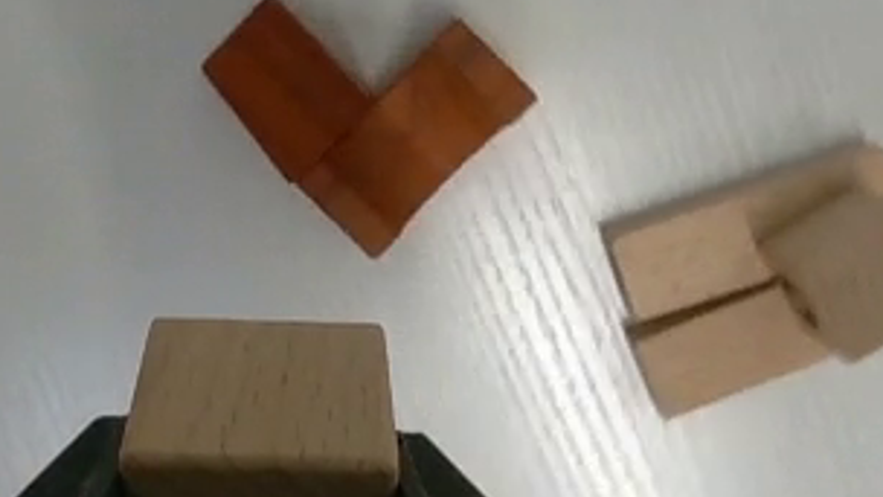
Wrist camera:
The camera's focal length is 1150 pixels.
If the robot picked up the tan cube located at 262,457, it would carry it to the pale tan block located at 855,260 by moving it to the right in the frame.
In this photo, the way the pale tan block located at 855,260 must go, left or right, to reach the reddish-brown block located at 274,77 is left.
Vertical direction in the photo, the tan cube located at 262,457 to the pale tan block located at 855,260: up.
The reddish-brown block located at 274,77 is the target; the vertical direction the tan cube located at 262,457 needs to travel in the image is up.
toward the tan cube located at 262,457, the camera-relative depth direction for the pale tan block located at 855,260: closer
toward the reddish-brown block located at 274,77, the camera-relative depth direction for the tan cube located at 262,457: farther
